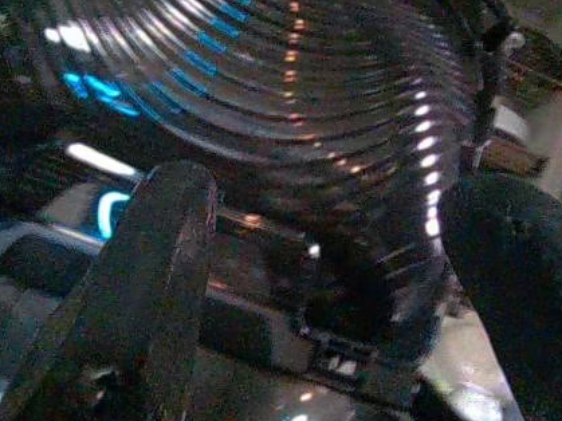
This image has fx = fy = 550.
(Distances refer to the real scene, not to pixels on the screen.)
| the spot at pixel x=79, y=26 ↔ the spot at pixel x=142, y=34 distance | 5 centimeters |
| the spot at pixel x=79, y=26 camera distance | 39 centimeters |
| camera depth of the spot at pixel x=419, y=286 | 42 centimeters |
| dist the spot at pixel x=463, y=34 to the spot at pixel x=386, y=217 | 19 centimeters |
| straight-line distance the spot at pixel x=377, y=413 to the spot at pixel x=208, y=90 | 28 centimeters |
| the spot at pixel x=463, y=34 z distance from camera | 47 centimeters |
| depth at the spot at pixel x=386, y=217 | 43 centimeters |
